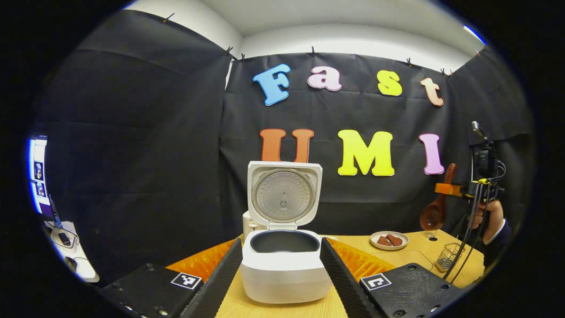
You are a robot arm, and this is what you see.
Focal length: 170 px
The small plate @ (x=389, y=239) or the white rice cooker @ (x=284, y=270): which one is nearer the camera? The white rice cooker, by the look of it.
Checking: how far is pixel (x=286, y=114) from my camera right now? Pixel (x=286, y=114) sits about 1024mm away.
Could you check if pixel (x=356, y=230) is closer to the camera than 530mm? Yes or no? No.
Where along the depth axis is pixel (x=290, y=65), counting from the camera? 1047mm.
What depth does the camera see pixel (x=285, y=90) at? 1038mm from the camera.
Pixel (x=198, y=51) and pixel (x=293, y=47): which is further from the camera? It's pixel (x=293, y=47).
